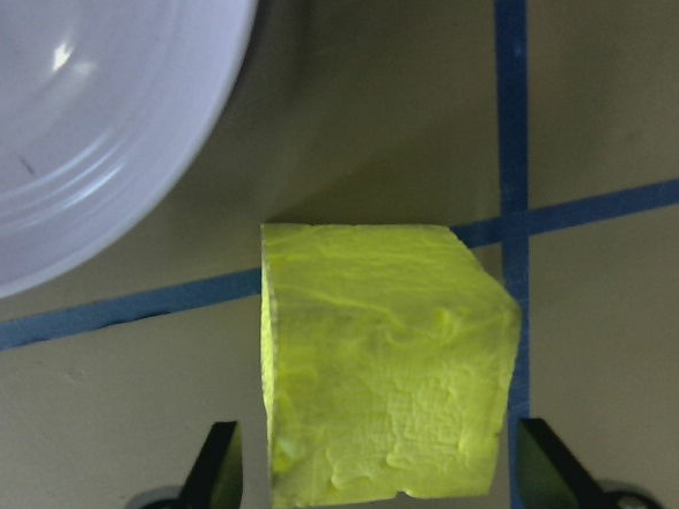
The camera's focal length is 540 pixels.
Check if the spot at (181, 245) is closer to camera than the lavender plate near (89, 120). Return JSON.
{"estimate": false}
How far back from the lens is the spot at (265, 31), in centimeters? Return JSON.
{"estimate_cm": 14.8}
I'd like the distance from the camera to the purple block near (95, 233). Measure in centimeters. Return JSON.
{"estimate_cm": null}
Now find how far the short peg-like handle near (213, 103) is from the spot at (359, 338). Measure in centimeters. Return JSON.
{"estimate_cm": null}
